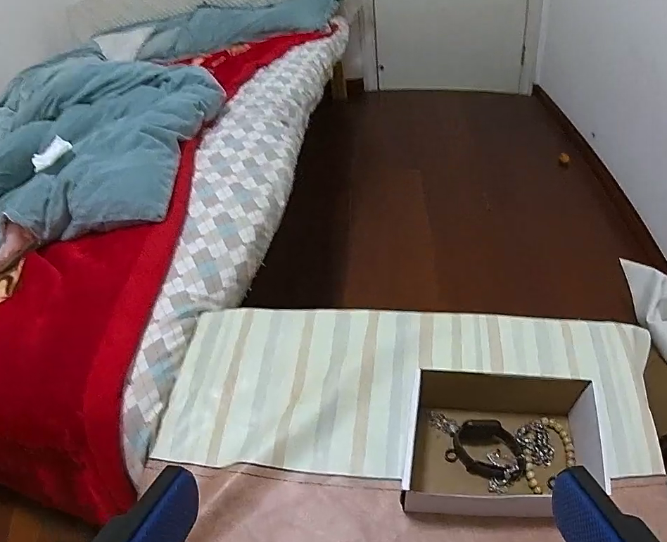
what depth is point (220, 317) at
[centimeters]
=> It's 55.6 centimeters away.
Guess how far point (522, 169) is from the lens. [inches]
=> 61.7 inches.
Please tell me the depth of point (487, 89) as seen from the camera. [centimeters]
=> The depth is 218.3 centimeters.
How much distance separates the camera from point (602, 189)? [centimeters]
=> The camera is 145.3 centimeters from point (602, 189).
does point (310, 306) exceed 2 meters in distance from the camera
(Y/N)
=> N
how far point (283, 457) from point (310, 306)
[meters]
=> Best guess: 0.753 meters.
